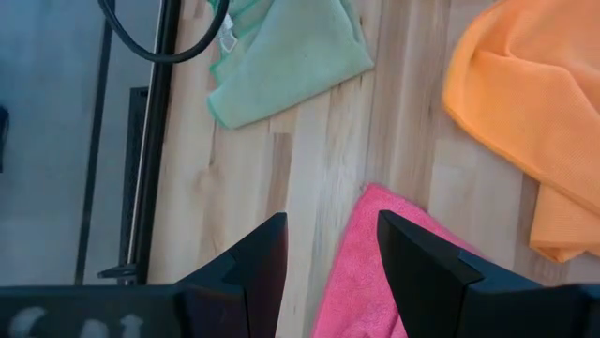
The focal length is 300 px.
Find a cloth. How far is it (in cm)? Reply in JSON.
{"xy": [298, 52], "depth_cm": 40.9}
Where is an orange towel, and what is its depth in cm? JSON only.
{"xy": [521, 89], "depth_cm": 30.4}
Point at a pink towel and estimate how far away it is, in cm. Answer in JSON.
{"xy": [359, 311], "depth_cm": 35.7}
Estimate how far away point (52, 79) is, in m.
1.93
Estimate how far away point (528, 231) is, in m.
0.31
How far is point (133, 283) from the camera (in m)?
0.47
